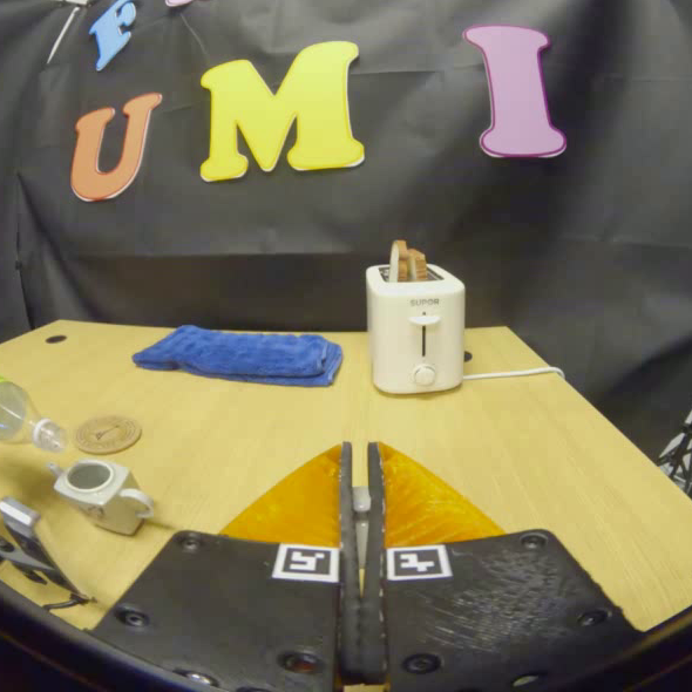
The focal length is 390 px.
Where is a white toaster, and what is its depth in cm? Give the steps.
Position in the image: (414, 309)
Edge pixels: (367, 330), (463, 327)
Size in pixels = √((463 − 367)² + (330 − 327)²) = 96 px
True size ≈ 12.4 cm
Depth = focal length × true size ÷ size in pixels = 390 × 12.4 ÷ 96 = 50.4 cm
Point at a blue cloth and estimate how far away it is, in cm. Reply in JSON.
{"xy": [269, 359], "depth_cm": 60.6}
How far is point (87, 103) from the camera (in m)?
0.777
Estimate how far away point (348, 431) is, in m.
0.424
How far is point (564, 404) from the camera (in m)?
0.432
